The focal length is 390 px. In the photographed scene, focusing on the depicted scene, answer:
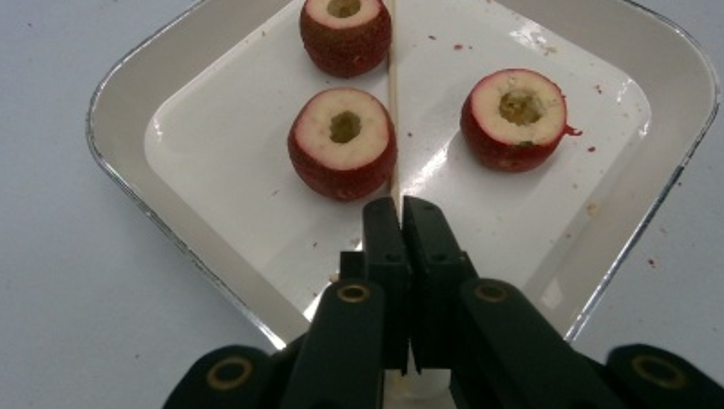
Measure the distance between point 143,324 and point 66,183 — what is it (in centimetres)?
5.8

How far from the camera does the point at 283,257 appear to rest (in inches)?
4.50

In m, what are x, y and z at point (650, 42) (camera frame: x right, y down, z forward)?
(0.095, -0.053, 0.130)

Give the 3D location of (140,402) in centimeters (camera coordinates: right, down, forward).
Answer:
(-5.9, 5.3, 10.2)

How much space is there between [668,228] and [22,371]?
19.0cm

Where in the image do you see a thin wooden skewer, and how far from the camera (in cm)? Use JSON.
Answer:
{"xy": [393, 96], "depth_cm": 13.5}

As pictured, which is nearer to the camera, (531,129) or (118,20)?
(531,129)

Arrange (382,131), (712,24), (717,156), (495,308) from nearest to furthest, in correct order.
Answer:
1. (495,308)
2. (382,131)
3. (717,156)
4. (712,24)

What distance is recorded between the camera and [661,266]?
11.4 centimetres

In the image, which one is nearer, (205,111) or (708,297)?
(708,297)

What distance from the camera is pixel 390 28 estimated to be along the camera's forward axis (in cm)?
12.8

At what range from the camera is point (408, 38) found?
0.146 meters

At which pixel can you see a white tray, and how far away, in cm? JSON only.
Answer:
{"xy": [661, 163], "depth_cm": 11.3}

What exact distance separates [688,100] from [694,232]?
1.60 inches

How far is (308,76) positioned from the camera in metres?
0.140

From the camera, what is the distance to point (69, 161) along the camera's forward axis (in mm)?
132

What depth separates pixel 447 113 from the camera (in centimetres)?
13.2

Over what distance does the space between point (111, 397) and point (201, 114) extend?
9.0cm

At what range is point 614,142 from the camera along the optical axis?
127 mm
